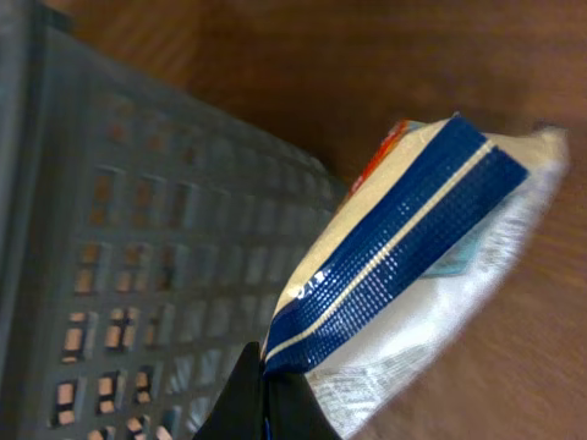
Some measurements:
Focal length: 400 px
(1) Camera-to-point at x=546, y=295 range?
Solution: Approximately 26.2 centimeters.
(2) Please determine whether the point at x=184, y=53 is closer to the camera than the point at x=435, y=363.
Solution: No.
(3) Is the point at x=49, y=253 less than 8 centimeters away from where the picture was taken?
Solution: No.
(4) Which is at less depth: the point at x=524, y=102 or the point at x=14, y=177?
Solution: Looks like the point at x=14, y=177.
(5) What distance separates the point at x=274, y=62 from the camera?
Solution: It's about 46.1 centimeters away.
